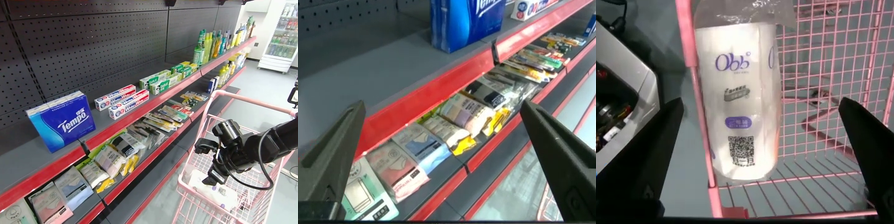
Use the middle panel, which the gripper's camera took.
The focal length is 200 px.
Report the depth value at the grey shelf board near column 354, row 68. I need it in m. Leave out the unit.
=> 0.329
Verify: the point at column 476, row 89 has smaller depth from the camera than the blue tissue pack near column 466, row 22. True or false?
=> false
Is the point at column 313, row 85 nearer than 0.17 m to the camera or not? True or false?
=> false
